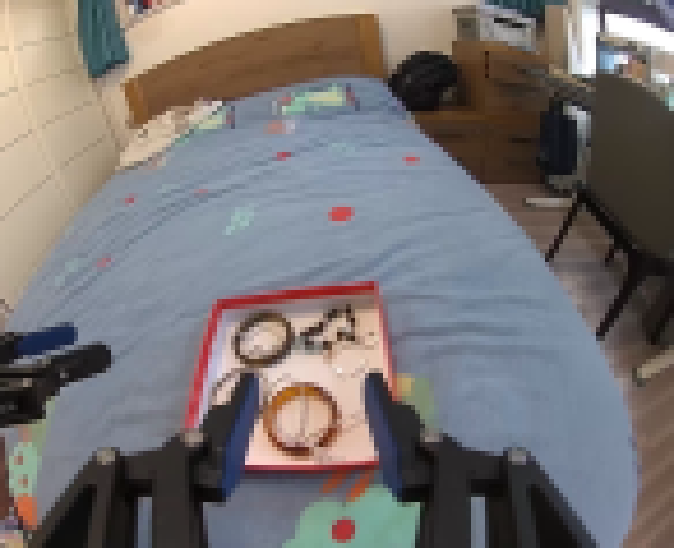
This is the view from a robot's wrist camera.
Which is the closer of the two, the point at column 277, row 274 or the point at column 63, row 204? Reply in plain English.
Comparing the point at column 277, row 274 and the point at column 63, row 204, the smaller distance from the camera belongs to the point at column 277, row 274.
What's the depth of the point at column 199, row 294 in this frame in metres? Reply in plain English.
Relative to the camera, the point at column 199, row 294 sits at a depth of 0.427 m.
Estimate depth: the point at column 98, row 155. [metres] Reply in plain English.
Looking through the camera, the point at column 98, row 155 is about 1.387 m away.
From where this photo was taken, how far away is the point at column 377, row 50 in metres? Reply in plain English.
The z-distance from the camera to the point at column 377, row 50 is 1.350 m.
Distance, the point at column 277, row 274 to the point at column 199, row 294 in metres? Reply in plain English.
The direct distance between the point at column 277, row 274 and the point at column 199, row 294 works out to 0.126 m.
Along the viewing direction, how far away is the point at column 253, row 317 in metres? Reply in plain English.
Seen from the camera, the point at column 253, row 317 lies at a depth of 0.370 m.
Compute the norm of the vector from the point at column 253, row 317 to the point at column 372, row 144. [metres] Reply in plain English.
Going straight from the point at column 253, row 317 to the point at column 372, row 144 covers 0.654 m.
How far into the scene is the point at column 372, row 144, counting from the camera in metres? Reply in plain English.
The camera sees the point at column 372, row 144 at a depth of 0.815 m.
